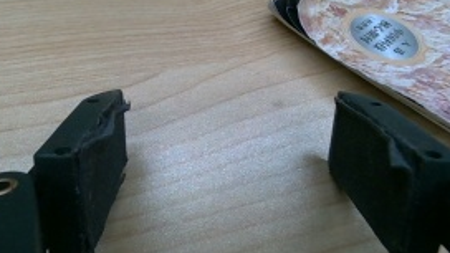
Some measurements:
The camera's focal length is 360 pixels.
**Question:** If this image were displayed normally, would the round silver seal show up on the right or left half?
1) right 2) left
**Answer:** 1

**Question:** If this photo were mirrored side-to-side, on which side of centre would the round silver seal be: right or left?
1) left 2) right
**Answer:** 1

**Question:** Pushing the magazine from its left side in the image, would it travel toward the middle or the edge of the photo?
1) the edge 2) the middle
**Answer:** 1

